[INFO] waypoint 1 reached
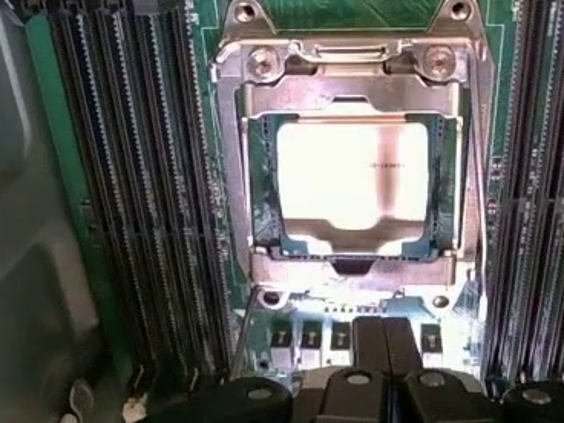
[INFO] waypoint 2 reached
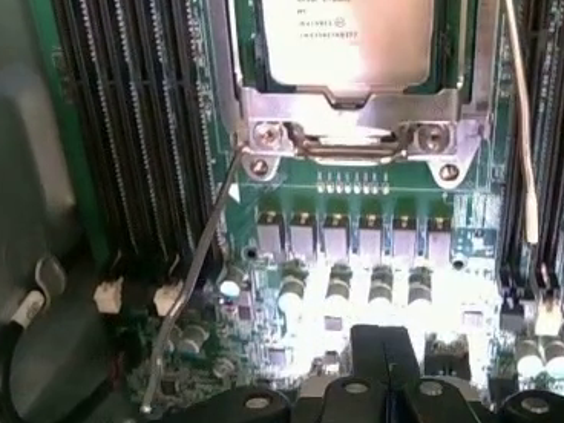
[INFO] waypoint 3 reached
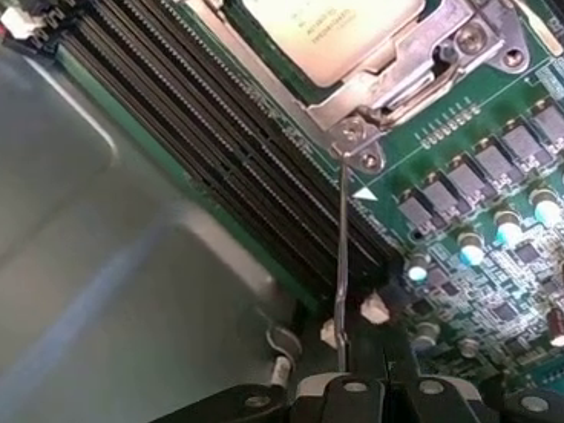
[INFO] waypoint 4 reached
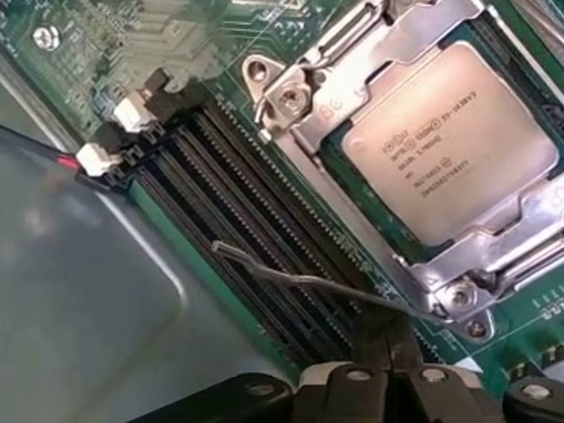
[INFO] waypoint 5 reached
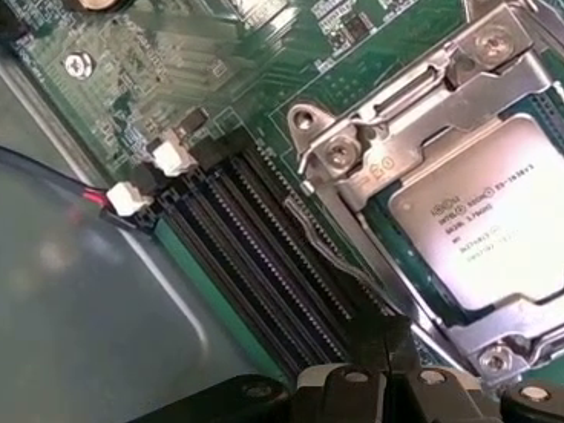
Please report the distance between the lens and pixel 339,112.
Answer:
15.8 centimetres
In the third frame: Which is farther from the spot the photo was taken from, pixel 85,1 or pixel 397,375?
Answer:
pixel 85,1
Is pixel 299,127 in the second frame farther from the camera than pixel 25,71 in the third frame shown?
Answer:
no
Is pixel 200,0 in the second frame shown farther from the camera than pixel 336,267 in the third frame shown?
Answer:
no
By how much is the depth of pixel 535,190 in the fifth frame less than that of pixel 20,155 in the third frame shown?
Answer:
4.9 centimetres
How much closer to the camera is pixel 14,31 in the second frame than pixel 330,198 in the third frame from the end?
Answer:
3.8 centimetres
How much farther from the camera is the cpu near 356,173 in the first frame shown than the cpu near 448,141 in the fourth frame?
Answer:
2.5 centimetres
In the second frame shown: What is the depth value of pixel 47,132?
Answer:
19.2 centimetres
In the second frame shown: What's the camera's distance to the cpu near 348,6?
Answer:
14.8 centimetres
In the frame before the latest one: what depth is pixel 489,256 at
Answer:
15.4 centimetres
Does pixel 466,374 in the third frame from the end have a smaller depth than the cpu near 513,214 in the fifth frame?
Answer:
no
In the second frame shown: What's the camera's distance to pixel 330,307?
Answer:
19.9 centimetres
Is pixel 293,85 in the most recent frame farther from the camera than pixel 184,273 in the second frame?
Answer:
no
